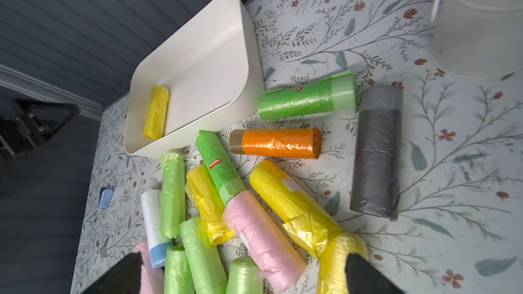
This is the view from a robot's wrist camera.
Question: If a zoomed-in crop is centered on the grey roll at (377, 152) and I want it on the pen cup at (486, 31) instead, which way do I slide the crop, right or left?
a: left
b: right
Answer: b

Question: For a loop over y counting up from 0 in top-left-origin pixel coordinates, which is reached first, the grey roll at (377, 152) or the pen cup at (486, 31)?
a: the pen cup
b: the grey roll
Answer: a

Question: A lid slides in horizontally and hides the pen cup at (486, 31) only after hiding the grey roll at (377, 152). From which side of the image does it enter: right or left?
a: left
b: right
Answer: a

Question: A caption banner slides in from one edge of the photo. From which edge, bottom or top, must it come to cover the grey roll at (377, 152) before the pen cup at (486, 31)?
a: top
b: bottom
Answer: b

